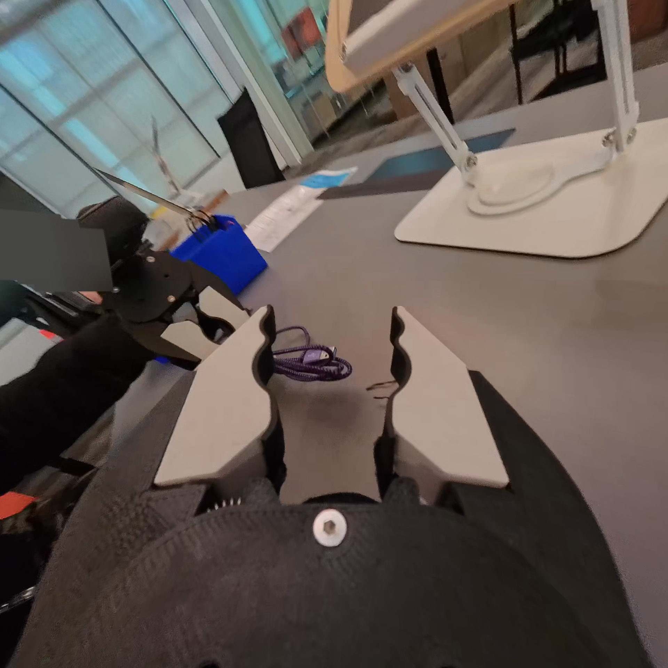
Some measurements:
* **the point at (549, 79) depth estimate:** 1.908 metres
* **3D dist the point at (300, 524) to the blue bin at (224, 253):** 0.501 metres
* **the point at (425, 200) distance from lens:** 0.368 metres
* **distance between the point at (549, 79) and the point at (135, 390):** 2.941 metres
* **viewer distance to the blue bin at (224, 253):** 0.483 metres
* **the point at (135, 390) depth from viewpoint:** 0.504 metres
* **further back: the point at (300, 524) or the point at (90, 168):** the point at (90, 168)
